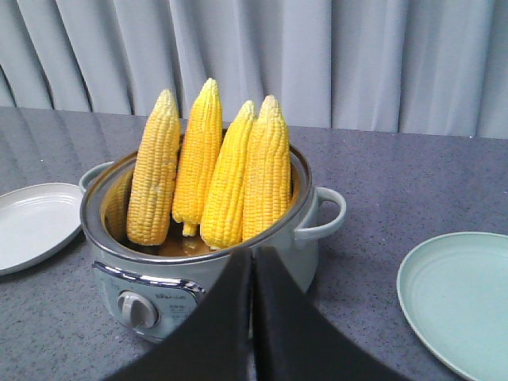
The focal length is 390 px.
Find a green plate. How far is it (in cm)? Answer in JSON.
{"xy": [452, 278], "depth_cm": 43.8}
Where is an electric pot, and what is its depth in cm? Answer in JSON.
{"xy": [151, 287], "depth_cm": 32.8}
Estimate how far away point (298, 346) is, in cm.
6.9
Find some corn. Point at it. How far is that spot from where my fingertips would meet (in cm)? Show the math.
Where the fingertips would meet: pixel (254, 277), depth ≈ 12.0 cm
Corn: pixel (151, 200), depth ≈ 44.3 cm
Ahead = object depth − fingertip depth = 44.3 − 12.0 = 32.3 cm
Right of the fingertips ≈ -11.6 cm
Down from the fingertips ≈ -0.7 cm
Total distance = √(ahead² + right² + down²) = √(32.3² + (-11.6)² + (-0.7)²) = 34.3 cm
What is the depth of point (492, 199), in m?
0.560
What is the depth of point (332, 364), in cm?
6.2
